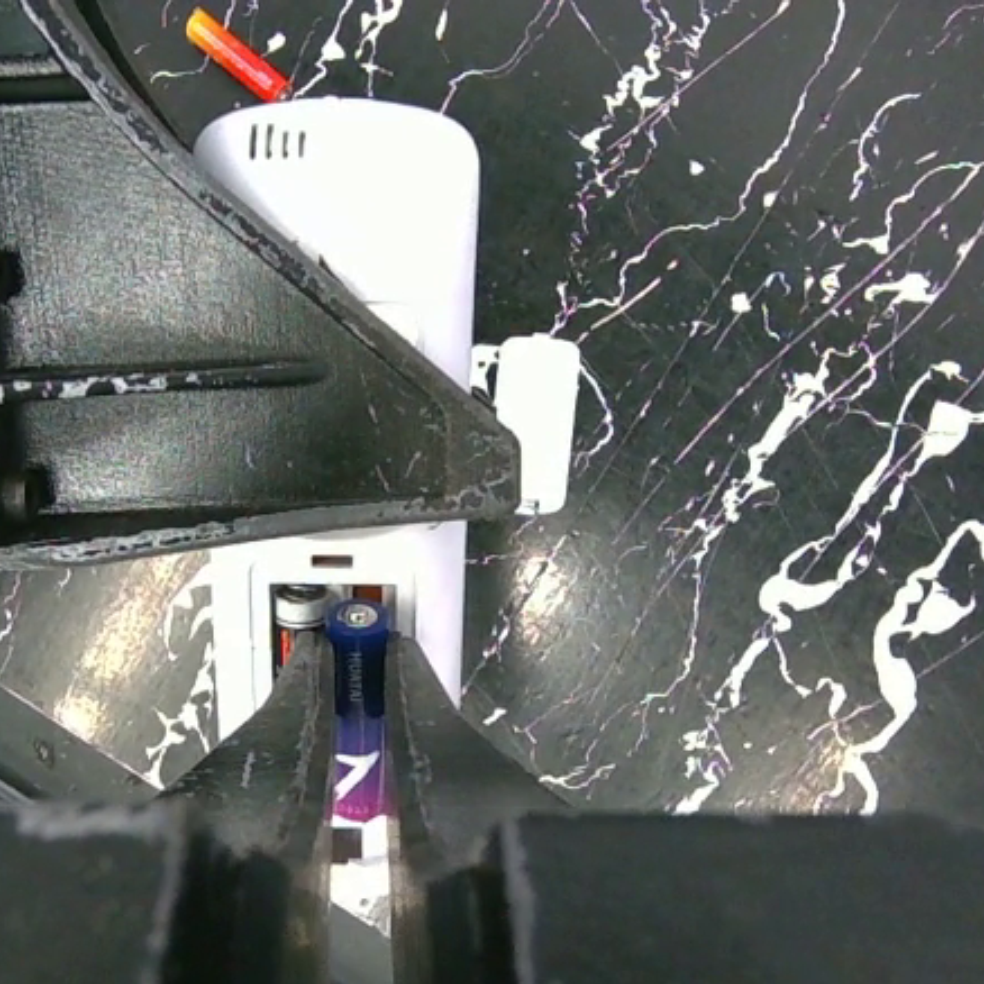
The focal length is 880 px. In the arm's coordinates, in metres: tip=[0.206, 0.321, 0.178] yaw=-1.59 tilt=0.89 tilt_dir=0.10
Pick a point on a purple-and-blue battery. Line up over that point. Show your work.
Purple-and-blue battery: pixel (358, 623)
Spot straight below the gripper: (364, 663)
Error right in the picture ≈ 0.000 m
Error up in the picture ≈ 0.008 m
Picture right, in the arm's axes = (cos(yaw), sin(yaw)) = (cos(-1.59), sin(-1.59)) = (-0.019, -1.000)
Picture up, in the arm's axes = (-sin(yaw), cos(yaw)) = (1.000, -0.019)
Move = error right × picture right + error up × picture up = 0.000 × (-0.019, -1.000) + 0.008 × (1.000, -0.019) = (0.008, 0.000) m
Target = tip + move = (0.206, 0.321) + (0.008, 0.000) = (0.214, 0.321) m
Length of the move = √(0.008² + 0.000²) = 0.008 m
Lined up before moving (within 0.02 m)? 0.008 < 0.02, so yes
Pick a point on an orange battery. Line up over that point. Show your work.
Orange battery: pixel (219, 46)
Spot straight below the gripper: (364, 663)
Error right in the picture ≈ -0.075 m
Error up in the picture ≈ 0.198 m
Picture right, in the arm's axes = (cos(yaw), sin(yaw)) = (cos(-1.59), sin(-1.59)) = (-0.019, -1.000)
Picture up, in the arm's axes = (-sin(yaw), cos(yaw)) = (1.000, -0.019)
Move = error right × picture right + error up × picture up = -0.075 × (-0.019, -1.000) + 0.198 × (1.000, -0.019) = (0.199, 0.071) m
Target = tip + move = (0.206, 0.321) + (0.199, 0.071) = (0.405, 0.392) m
Length of the move = √(0.199² + 0.071²) = 0.211 m
Lined up before moving (within 0.02 m)? 0.211 ≥ 0.02, so no
